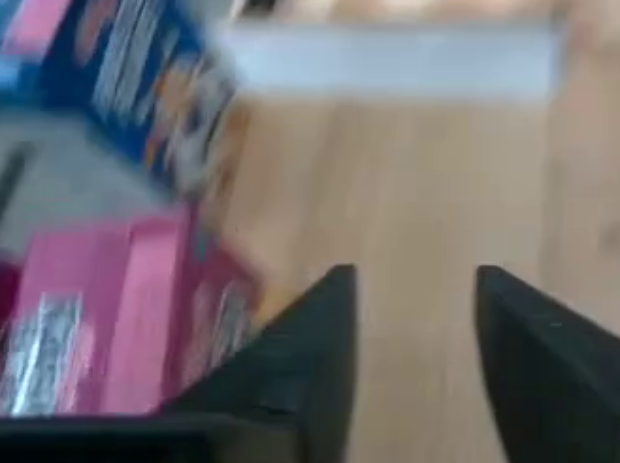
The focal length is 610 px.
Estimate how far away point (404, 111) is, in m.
0.284
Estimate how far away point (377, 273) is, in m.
0.253
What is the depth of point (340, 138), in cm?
28.6
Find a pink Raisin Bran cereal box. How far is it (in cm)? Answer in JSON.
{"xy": [140, 294], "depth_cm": 13.2}
